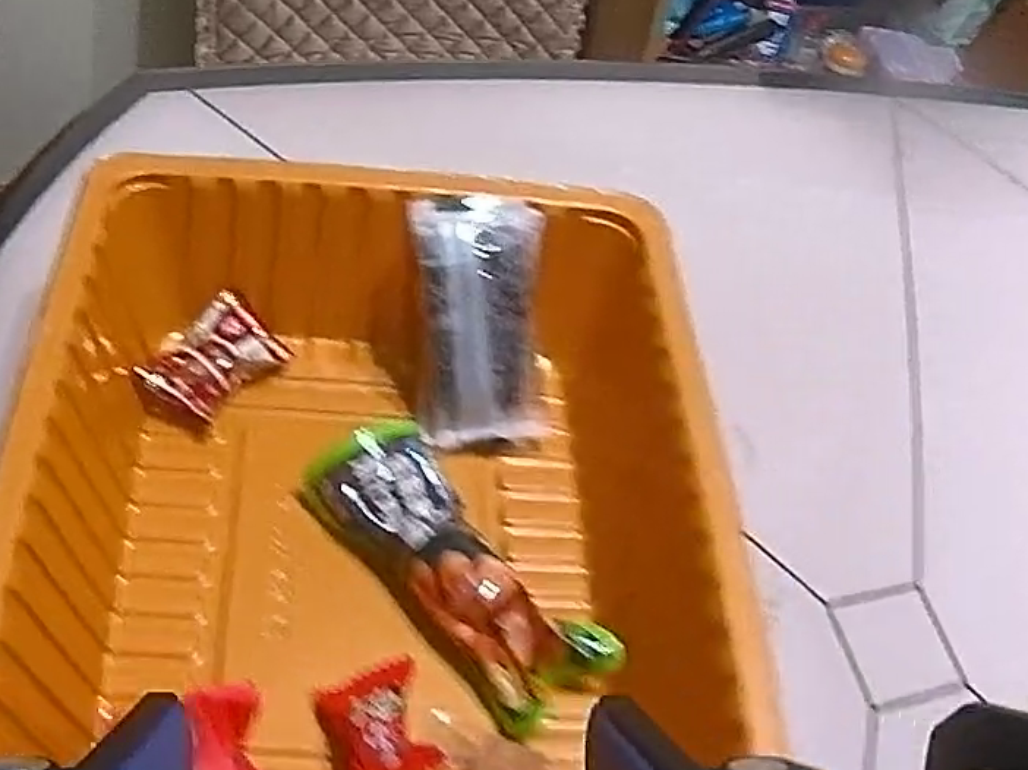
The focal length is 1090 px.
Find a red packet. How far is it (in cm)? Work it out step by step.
Pixel: (215, 357)
Endpoints: (163, 407), (258, 322)
Size in pixels = sqrt((258 - 163)**2 + (407 - 322)**2) = 127 px
Physical size ~ 4.8 cm
Depth = focal length * physical size / size in pixels = 1090 * 4.8 / 127 = 41.2 cm
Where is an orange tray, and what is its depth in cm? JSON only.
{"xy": [688, 417], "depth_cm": 33.6}
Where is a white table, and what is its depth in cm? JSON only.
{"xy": [930, 286], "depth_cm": 50.7}
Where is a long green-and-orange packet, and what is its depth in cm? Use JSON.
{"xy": [441, 570], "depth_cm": 33.9}
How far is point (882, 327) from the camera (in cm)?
48.1
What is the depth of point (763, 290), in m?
0.487
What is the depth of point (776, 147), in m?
0.570
